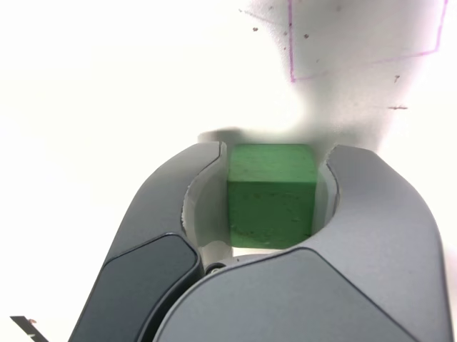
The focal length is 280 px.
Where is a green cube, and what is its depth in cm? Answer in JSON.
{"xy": [271, 196], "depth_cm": 11.2}
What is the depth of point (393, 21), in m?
0.111
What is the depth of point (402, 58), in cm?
11.7
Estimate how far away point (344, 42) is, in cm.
11.7
